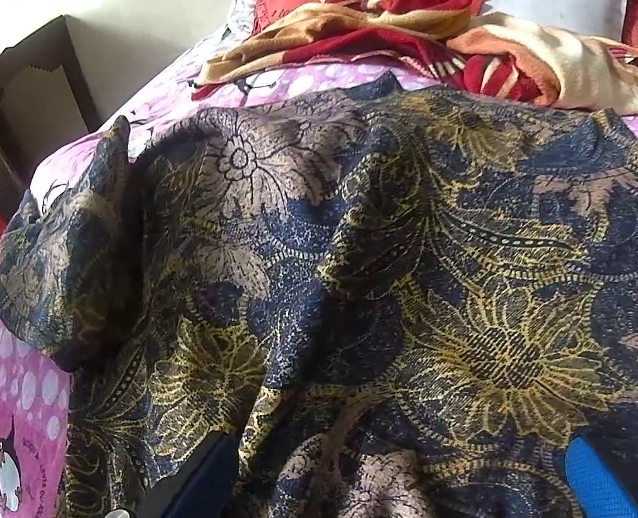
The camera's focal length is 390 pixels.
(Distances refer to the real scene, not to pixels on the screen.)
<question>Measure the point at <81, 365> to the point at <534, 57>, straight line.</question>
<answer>35.2 cm</answer>
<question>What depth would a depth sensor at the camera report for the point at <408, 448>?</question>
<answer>14.8 cm</answer>
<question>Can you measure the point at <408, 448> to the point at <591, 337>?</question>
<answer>9.9 cm</answer>
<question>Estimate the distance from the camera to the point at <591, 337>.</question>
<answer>14.3 cm</answer>
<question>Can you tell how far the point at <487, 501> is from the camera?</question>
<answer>12.3 cm</answer>
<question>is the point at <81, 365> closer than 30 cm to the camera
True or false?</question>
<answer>True</answer>
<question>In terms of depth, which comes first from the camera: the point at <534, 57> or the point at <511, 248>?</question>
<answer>The point at <511, 248></answer>
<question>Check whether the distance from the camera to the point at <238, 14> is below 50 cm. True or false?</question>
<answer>False</answer>
